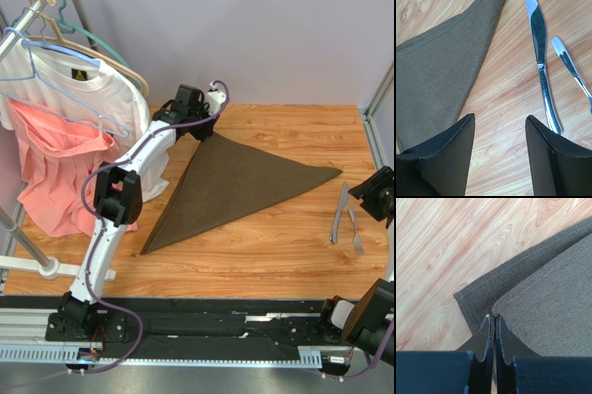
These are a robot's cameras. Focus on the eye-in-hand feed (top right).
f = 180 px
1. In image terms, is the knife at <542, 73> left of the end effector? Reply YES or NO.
NO
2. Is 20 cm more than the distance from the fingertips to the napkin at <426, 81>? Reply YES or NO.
NO
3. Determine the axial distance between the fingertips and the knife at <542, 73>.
11.8 cm
